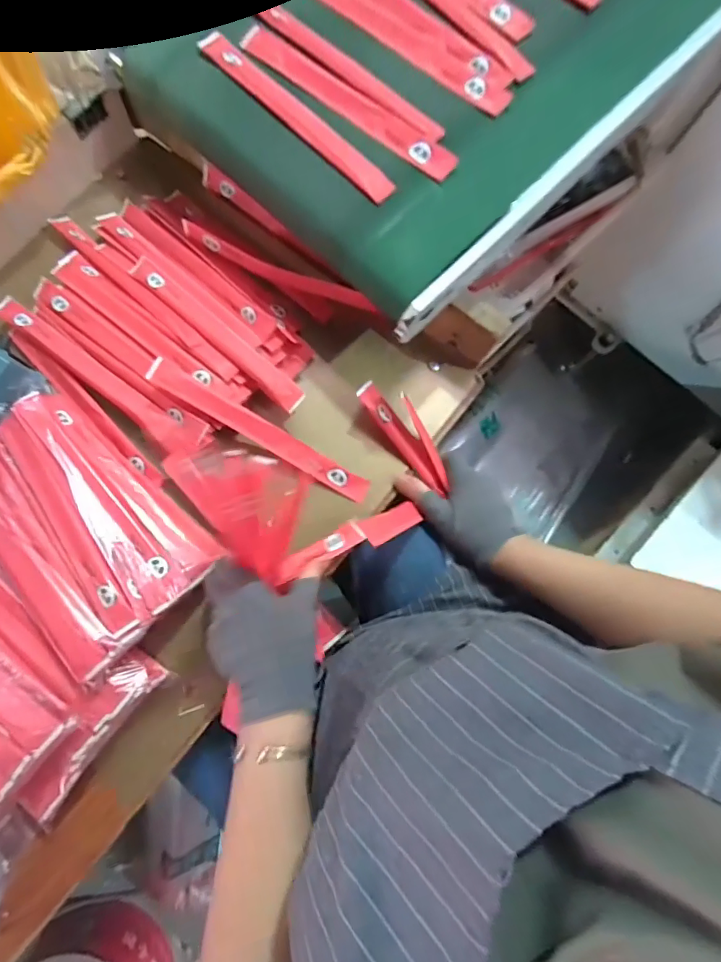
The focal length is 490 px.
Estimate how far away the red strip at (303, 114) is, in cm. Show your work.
Endpoints: (205, 37), (389, 196)
Physical size ≈ 22.1 cm
Size in pixels = √((389 - 205)² + (196 - 37)²) = 243 px
Depth = focal length · physical size / size in pixels = 490 · 22.1 / 243 = 44.6 cm
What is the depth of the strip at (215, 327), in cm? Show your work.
Endpoints: (138, 261), (298, 404)
Physical size ≈ 21.7 cm
Size in pixels = √((298 - 138)² + (404 - 261)²) = 215 px
Depth = focal length · physical size / size in pixels = 490 · 21.7 / 215 = 49.5 cm
